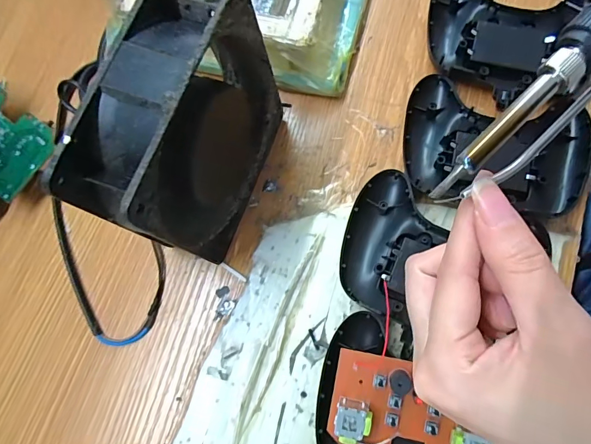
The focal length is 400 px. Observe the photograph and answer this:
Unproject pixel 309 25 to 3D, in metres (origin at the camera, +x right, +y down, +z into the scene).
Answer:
(0.011, -0.130, 0.271)

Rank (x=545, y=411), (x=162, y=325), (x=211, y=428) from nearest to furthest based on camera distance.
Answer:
(x=545, y=411) → (x=211, y=428) → (x=162, y=325)

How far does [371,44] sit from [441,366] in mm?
259

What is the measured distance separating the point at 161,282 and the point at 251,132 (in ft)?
0.384

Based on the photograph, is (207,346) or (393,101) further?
(393,101)

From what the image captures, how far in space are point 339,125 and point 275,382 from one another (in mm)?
183

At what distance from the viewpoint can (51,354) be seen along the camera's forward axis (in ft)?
0.907

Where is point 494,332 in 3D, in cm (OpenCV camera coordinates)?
(8.1, 4.5, 15.0)

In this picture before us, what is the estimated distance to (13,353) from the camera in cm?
27.9

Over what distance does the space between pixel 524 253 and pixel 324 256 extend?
0.150 meters

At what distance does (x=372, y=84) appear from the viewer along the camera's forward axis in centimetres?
29.7

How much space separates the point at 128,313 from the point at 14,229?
104mm

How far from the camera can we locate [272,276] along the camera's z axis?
0.870ft

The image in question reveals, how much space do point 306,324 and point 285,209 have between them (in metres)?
0.079

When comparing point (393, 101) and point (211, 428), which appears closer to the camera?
point (211, 428)

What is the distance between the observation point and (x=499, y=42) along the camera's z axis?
0.284 metres

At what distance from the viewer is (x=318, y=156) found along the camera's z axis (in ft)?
0.943

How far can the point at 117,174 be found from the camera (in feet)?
0.595

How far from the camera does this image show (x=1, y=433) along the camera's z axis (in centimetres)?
26.5

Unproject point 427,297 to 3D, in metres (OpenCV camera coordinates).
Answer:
(0.052, 0.030, 0.151)

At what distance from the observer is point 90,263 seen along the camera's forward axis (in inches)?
11.27

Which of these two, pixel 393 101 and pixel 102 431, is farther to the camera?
pixel 393 101

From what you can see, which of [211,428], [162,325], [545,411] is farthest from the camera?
[162,325]
